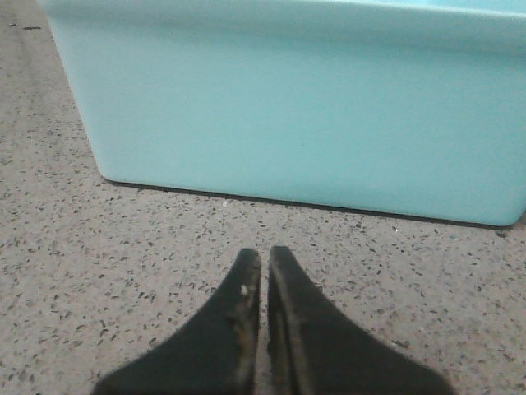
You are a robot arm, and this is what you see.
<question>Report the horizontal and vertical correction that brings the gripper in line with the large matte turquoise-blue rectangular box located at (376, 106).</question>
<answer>49 mm right and 41 mm up in the gripper's frame.</answer>
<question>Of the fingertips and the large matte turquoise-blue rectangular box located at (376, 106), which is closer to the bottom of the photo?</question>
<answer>The fingertips are closer to the bottom edge than the large matte turquoise-blue rectangular box located at (376, 106).</answer>
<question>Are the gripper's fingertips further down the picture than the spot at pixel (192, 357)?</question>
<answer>No.</answer>
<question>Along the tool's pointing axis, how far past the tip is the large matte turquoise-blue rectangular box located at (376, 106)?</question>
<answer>Estimated 74 mm.</answer>
